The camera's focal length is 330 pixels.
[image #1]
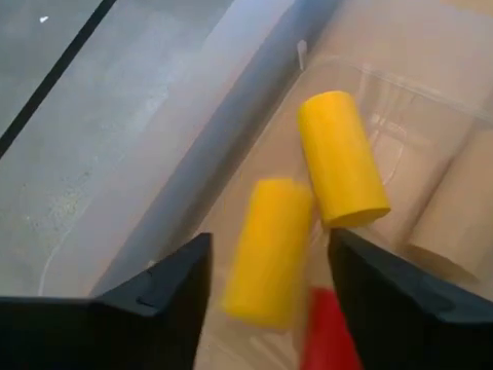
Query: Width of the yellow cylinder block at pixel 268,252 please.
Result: 3.0 cm
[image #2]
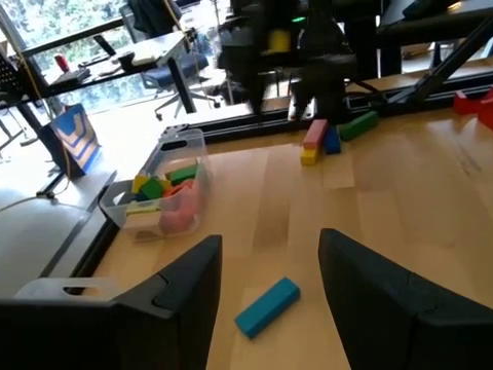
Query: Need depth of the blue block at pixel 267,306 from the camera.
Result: 35.6 cm
